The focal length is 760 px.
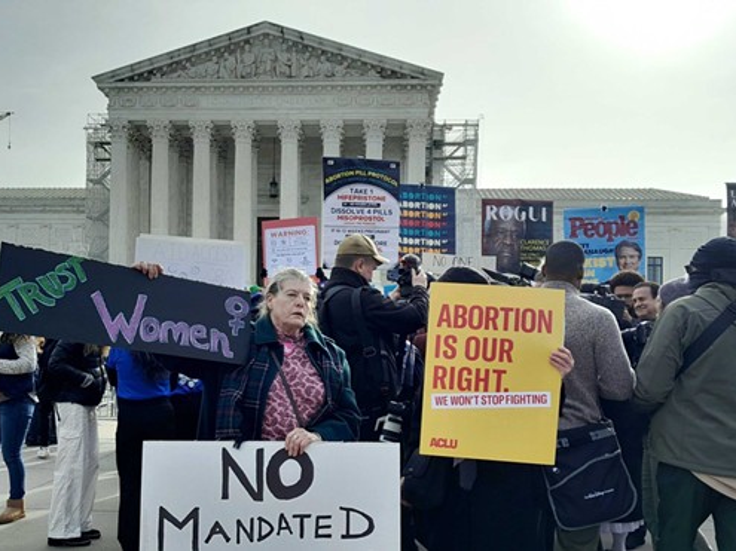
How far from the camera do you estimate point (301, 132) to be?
139 feet

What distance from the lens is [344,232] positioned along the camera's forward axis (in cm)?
1092

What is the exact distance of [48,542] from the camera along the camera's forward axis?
19.4 ft

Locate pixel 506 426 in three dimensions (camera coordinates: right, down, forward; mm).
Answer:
(656, 720, 3647)

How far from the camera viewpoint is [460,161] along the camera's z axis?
5034 centimetres

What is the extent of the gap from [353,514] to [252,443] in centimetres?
54

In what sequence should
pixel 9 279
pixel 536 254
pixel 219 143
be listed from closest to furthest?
pixel 9 279 < pixel 536 254 < pixel 219 143

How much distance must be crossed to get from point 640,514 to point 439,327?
2929mm

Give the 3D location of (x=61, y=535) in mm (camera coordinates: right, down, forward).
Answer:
(-2364, 2008, 5851)

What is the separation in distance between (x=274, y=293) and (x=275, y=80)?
39740 millimetres

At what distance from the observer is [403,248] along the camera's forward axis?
1295 centimetres

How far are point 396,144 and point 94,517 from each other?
39692 mm

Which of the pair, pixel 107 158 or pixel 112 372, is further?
pixel 107 158

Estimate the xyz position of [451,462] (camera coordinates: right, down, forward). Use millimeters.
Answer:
(421, 949, 3884)

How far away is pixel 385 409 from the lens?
4.82m

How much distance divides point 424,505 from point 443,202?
9.69 metres

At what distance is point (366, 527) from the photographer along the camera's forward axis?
131 inches

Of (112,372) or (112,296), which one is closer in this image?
(112,296)

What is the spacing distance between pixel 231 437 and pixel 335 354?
682 mm

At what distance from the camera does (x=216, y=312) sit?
371 cm

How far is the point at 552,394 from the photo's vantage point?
3.66 m

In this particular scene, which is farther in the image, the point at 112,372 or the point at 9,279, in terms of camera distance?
the point at 112,372

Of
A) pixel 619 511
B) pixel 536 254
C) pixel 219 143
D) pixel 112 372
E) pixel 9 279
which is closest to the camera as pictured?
pixel 9 279
